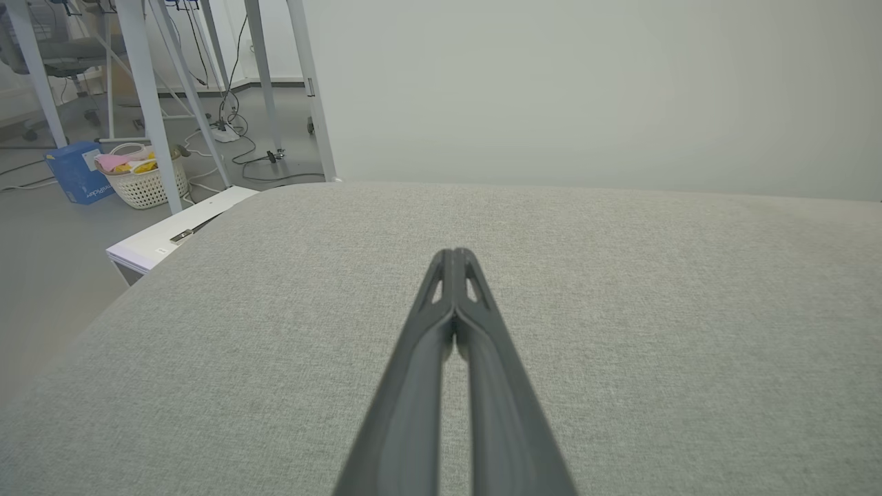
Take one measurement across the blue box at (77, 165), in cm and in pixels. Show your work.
True span ≈ 23.0 cm
Endpoints: (70, 144), (90, 203)
Span in pixels = sqrt((90 - 70)^2 + (203 - 144)^2) = 62 px
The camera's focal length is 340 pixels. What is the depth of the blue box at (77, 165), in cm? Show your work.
Depth = focal length * true span / span in pixels = 340 * 23.0 / 62 = 126.1 cm
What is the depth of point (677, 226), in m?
0.363
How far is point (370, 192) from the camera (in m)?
0.461
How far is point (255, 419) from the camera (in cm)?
20.7
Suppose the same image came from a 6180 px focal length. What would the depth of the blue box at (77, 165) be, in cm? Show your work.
Depth = focal length * true span / span in pixels = 6180 * 23.0 / 62 = 2292.6 cm
